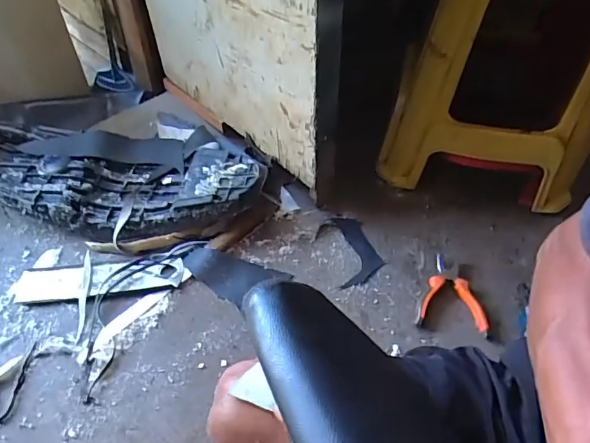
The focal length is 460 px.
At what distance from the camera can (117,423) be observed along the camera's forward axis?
65.2 cm

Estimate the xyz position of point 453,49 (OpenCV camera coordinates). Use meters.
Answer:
(0.256, -0.282, 0.793)

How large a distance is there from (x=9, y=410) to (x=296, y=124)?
0.655 meters

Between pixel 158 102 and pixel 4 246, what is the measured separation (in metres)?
0.523

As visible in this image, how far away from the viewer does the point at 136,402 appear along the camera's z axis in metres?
0.672

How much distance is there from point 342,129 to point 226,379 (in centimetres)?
73.7

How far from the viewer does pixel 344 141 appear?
1123mm

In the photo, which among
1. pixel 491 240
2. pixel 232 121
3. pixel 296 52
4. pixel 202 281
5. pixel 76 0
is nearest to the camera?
pixel 296 52

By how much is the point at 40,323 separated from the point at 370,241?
0.616m

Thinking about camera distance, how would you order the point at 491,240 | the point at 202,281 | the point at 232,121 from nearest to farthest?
the point at 202,281 → the point at 491,240 → the point at 232,121

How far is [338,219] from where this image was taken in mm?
924

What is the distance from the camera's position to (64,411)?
660mm

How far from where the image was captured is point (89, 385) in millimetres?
682

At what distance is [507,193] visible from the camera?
93.9cm

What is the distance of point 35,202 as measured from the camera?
2.766ft

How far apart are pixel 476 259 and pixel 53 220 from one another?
31.33 inches

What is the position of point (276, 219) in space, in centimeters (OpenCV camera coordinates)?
(-4.2, -0.4, 92.0)

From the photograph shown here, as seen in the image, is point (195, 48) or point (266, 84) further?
point (195, 48)

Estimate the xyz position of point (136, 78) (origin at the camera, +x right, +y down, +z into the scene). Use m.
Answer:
(-0.437, -0.391, 1.215)

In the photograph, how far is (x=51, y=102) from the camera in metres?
1.188

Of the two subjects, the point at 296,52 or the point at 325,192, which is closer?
the point at 296,52

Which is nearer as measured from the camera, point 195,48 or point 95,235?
point 95,235

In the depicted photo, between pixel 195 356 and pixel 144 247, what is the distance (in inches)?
9.31
